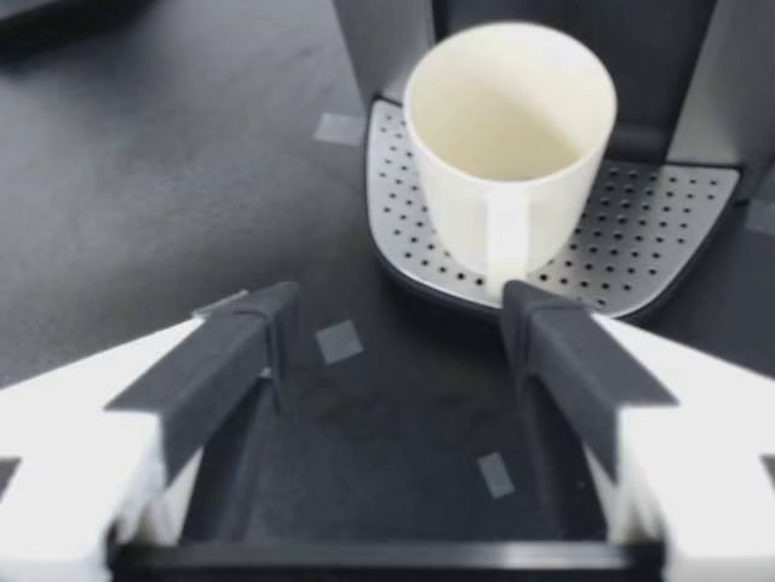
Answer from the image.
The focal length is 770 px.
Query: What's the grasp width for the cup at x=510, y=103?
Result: My estimate is 85mm.
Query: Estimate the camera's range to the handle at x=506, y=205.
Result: 282mm or so.
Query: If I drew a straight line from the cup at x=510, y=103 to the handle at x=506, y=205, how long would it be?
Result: I get 78mm.
